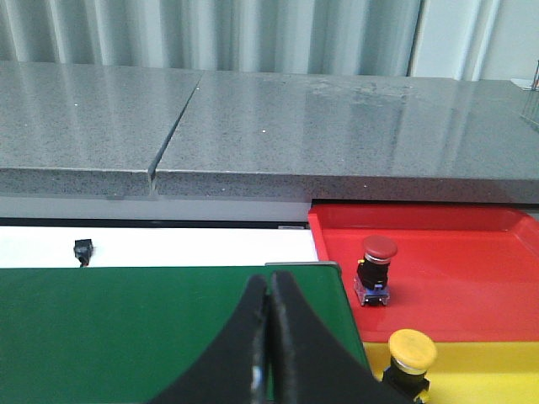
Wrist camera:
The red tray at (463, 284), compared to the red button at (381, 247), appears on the right side in the image.
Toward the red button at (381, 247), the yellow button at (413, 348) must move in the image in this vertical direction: up.
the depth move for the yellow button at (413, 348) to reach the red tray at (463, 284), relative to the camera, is farther
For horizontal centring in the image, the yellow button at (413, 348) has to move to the left.
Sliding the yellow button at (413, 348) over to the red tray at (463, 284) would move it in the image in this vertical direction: up.
